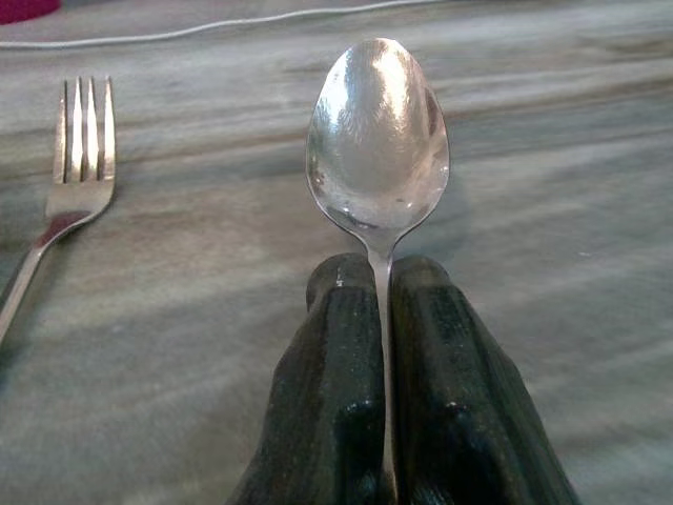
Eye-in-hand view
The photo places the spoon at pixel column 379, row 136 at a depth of 12.4cm.
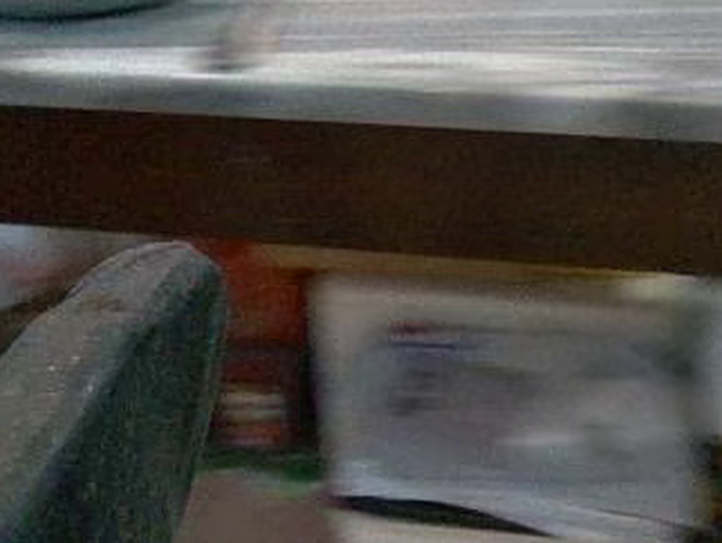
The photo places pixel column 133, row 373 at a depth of 7.6cm.
